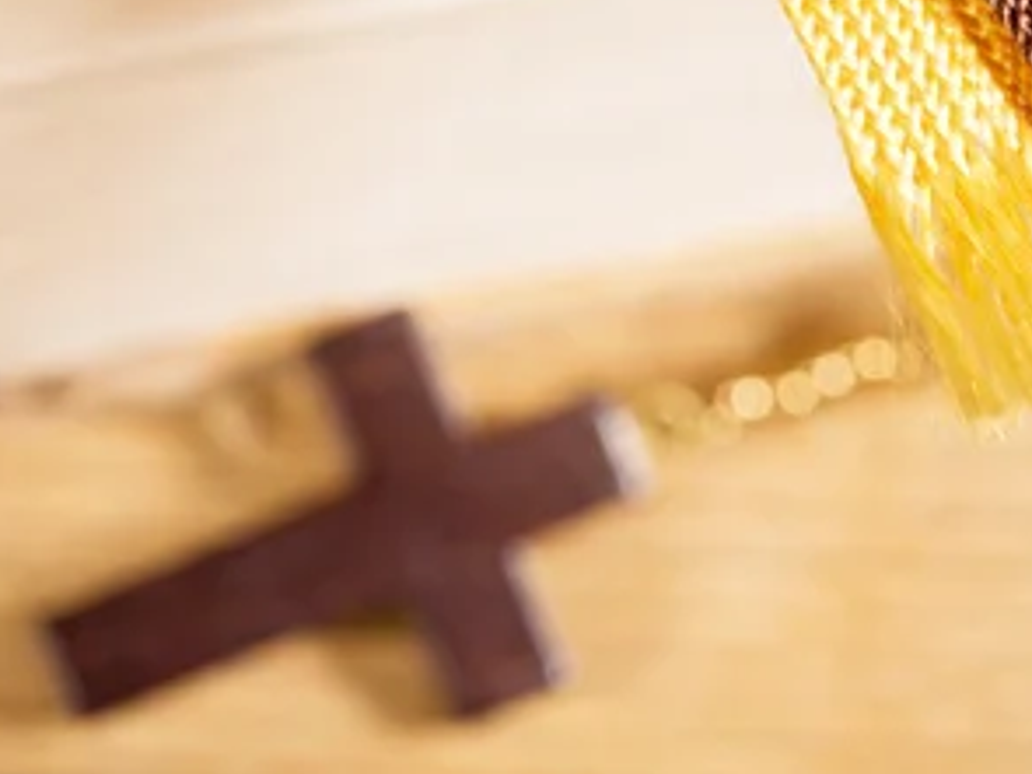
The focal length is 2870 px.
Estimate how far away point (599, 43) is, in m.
0.179
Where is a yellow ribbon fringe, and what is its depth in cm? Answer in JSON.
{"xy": [900, 50], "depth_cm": 13.1}
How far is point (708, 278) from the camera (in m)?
0.203
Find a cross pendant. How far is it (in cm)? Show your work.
Location: (376, 544)
Edge pixels: (61, 670), (634, 432)
Size in the image = √((634 - 61)² + (670 - 432)²) = 620 px
True size ≈ 4.2 cm
Depth = focal length · true size / size in the image = 2870 · 4.2 / 620 = 19.4 cm
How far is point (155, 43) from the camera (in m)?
0.169
